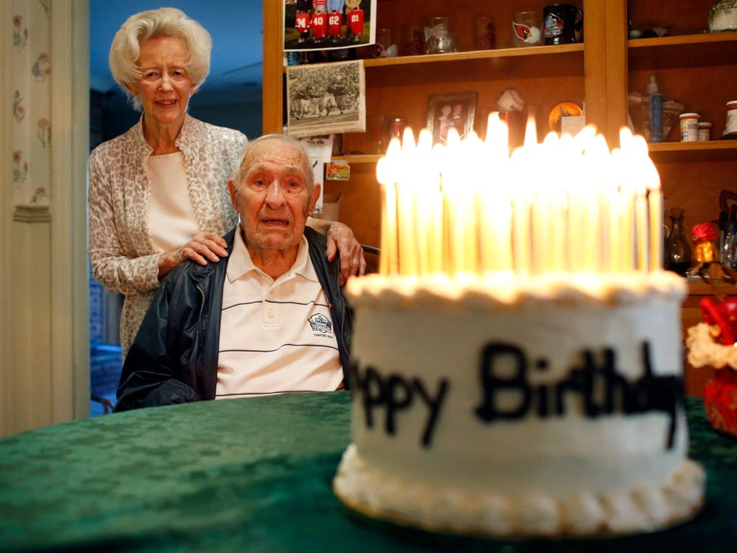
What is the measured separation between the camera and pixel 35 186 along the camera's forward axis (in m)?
3.15

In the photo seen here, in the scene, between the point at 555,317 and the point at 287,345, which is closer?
the point at 555,317

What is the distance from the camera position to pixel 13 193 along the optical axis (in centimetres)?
305

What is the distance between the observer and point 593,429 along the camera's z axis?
0.67 m

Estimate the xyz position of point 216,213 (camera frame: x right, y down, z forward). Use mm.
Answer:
(-465, -191, 2217)

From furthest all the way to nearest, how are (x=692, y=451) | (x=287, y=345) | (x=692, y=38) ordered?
(x=692, y=38) → (x=287, y=345) → (x=692, y=451)

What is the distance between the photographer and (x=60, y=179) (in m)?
3.23

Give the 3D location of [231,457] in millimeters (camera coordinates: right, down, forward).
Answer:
(-164, 218, 873)

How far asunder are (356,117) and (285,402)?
183cm

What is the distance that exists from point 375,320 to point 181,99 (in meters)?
1.67

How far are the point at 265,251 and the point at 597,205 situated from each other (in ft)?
4.16

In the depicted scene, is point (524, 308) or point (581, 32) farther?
point (581, 32)

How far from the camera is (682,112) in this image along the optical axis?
9.31 feet

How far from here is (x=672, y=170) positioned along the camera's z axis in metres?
2.90

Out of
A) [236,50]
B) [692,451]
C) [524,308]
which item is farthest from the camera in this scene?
[236,50]

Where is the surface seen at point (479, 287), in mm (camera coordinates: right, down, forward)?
(102, 10, 670)

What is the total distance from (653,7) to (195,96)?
21.4 feet

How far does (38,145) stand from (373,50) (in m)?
1.52

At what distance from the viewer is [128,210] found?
2.20 metres

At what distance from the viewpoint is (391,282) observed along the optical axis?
0.73 m

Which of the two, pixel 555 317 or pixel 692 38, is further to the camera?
pixel 692 38

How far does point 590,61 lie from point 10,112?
234 centimetres

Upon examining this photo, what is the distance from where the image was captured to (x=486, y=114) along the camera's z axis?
3.00 metres
